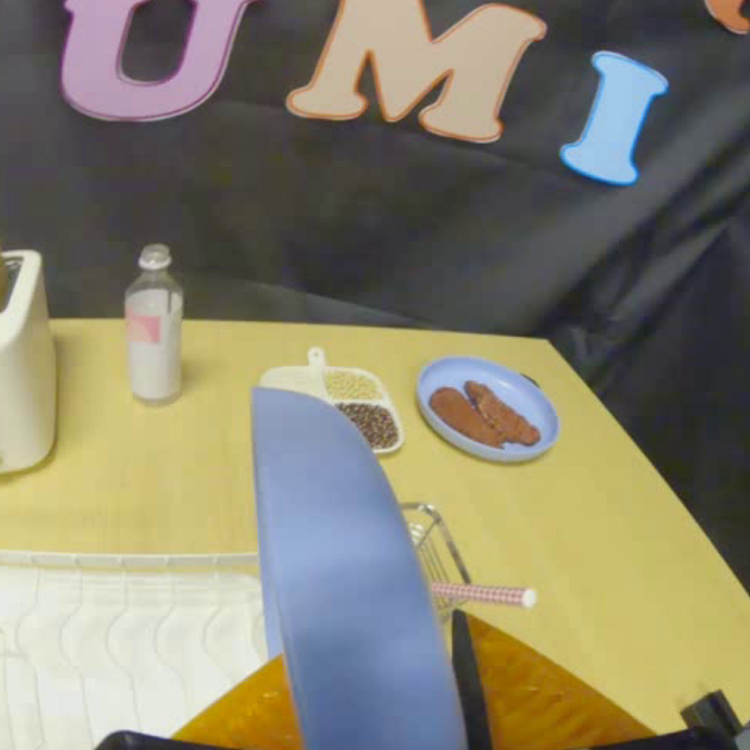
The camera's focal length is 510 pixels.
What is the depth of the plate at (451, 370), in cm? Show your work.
Actual size: about 21.3 cm
Opposite edges: (418, 382), (555, 437)
Size in pixels = sqrt((555 - 418)^2 + (437 - 382)^2) = 148 px
Depth = focal length * actual size / size in pixels = 510 * 21.3 / 148 = 73.4 cm
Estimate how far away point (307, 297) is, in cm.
88.9
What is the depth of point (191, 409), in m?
0.546
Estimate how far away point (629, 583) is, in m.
0.537
